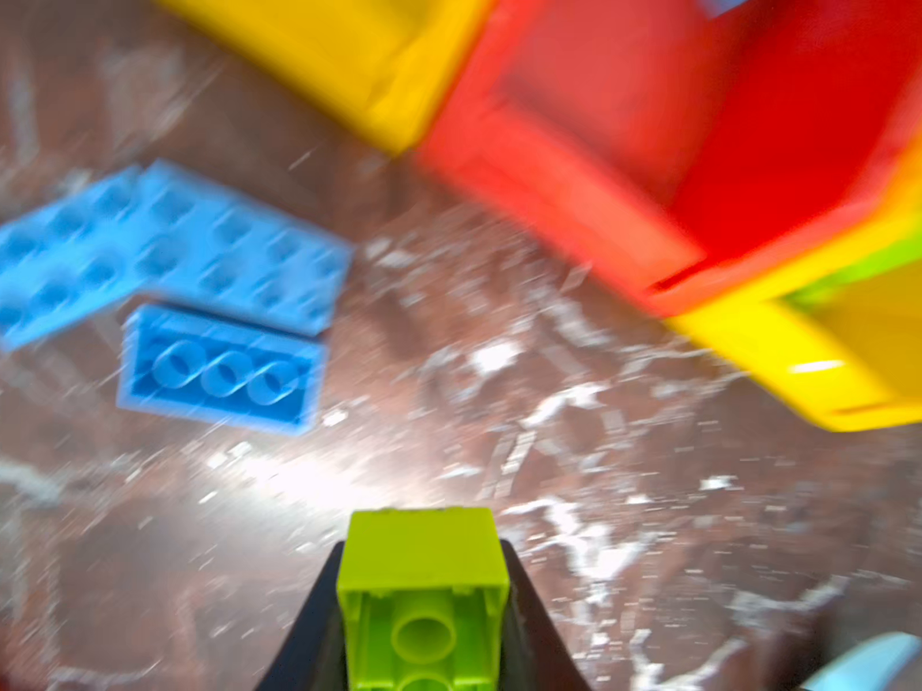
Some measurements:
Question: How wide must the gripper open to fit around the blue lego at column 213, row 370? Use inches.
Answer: ~1.4 in.

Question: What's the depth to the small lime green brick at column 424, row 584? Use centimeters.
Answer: ~6.5 cm.

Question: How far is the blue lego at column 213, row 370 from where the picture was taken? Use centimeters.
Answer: ~14.3 cm.

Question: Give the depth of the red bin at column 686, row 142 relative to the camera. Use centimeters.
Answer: ~17.5 cm.

